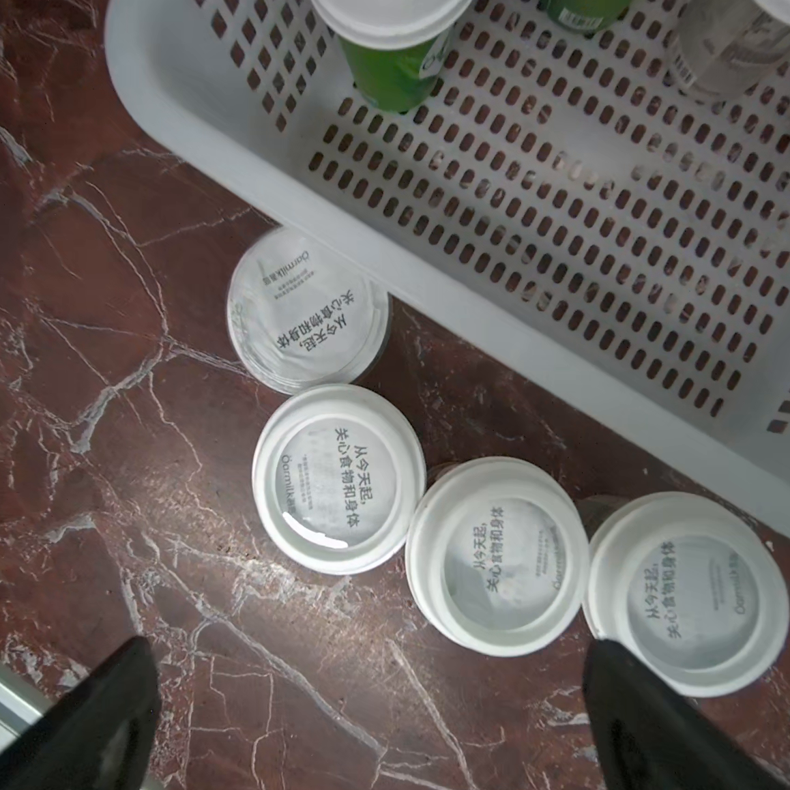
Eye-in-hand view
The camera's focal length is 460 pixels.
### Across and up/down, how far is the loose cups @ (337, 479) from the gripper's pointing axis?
Left 0.014 meters and down 0.025 meters

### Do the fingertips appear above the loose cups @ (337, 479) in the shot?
No

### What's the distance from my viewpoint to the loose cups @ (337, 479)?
0.192 meters

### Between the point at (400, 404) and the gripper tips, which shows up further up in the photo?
The point at (400, 404)

